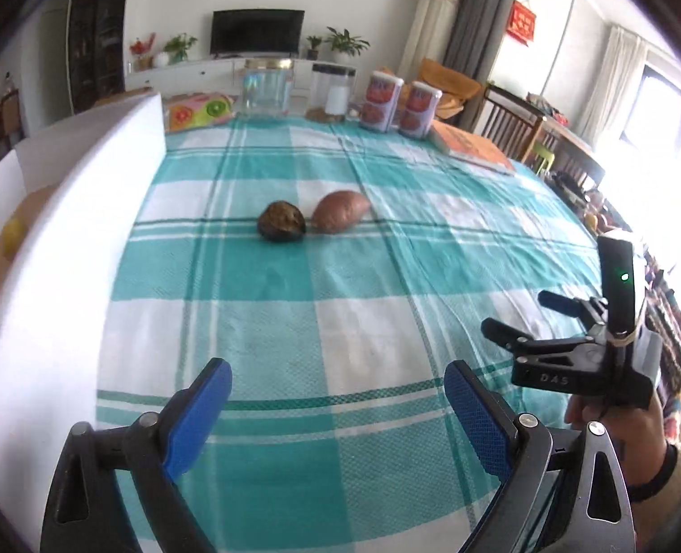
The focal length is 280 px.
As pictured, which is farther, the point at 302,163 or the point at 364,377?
the point at 302,163

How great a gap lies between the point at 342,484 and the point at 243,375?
9.4cm

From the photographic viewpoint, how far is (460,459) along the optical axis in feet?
0.48

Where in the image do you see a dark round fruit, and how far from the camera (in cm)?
(282, 221), 23.2 cm

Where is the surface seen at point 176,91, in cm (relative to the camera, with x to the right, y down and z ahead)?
(-157.1, -180.7, 189.1)

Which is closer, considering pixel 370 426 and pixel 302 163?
pixel 370 426

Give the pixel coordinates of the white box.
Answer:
[71,203]

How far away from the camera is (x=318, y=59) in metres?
2.09

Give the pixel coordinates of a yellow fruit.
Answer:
[13,232]

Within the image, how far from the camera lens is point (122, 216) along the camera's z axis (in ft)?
0.65

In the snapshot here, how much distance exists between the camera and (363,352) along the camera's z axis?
0.19 metres

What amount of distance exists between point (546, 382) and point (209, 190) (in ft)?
1.18

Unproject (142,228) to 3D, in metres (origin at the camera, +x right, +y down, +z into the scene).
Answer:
(-0.198, -0.050, 0.224)

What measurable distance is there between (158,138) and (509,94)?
236.4 centimetres

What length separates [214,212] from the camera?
0.26 meters

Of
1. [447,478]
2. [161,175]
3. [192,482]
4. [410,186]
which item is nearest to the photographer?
[192,482]

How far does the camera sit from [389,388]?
0.575 feet

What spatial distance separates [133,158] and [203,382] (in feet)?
0.86

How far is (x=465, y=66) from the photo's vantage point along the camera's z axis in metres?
1.76

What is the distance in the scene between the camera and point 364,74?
2253 millimetres
